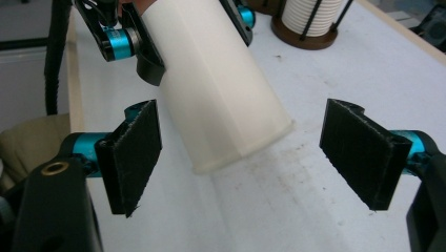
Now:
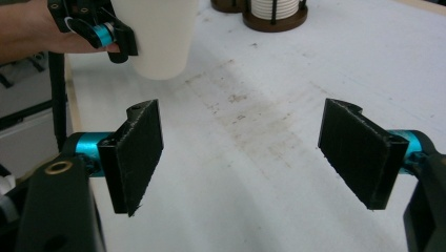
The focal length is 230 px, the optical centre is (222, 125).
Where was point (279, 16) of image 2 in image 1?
[309, 33]
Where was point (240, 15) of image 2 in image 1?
[269, 18]
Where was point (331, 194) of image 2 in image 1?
[331, 241]
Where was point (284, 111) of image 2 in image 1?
[298, 141]
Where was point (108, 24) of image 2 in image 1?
moved
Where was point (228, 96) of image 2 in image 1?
hidden
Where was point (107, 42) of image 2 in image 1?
moved
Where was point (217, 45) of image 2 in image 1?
hidden
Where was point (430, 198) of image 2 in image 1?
on the gripper
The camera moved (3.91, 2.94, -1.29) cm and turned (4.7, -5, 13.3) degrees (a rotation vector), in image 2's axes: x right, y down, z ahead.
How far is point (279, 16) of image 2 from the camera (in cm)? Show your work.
Same point in image 1: (309, 33)
Lens distortion: small
Without the rotation = (309, 33) rotated by (-4.7, 5, -13.3) degrees = (308, 32)
Shift in x = 308 − 279 = 29 px
Pixels from centre = 308 − 222 = 86 px
Depth = (focal length × move right − pixels from centre × move ahead) ÷ shift = (230 × 3.91 − 86 × (-1.29)) ÷ 29 = (899.3 − (-110.94)) ÷ 29 = 1010.24 ÷ 29 = 34.8 cm
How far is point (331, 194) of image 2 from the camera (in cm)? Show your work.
Same point in image 1: (331, 241)
Lens distortion: small
Without the rotation = (331, 241) rotated by (-4.7, 5, -13.3) degrees = (391, 239)
Shift in x = 391 − 331 = 60 px
Pixels from centre = 391 − 222 = 169 px
Depth = (focal length × move right − pixels from centre × move ahead) ÷ shift = (230 × 3.91 − 169 × (-1.29)) ÷ 60 = (899.3 − (-218.01)) ÷ 60 = 1117.31 ÷ 60 = 18.6 cm
